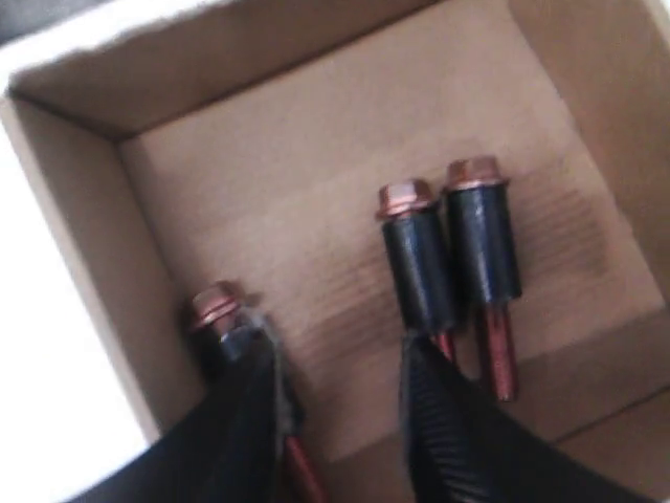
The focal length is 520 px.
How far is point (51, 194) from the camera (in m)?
0.118
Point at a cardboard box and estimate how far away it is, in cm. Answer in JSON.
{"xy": [201, 149], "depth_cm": 16.7}
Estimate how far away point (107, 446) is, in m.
0.165
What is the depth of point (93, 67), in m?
0.123
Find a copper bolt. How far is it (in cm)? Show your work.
Position in the image: (410, 196)
Edges: (380, 203), (431, 192)
Span in pixels = √((431 - 380)² + (203 - 192)²) = 52 px
Actual span ≈ 1.5 cm
Depth = focal length · actual span / span in pixels = 520 · 1.5 / 52 = 15.0 cm
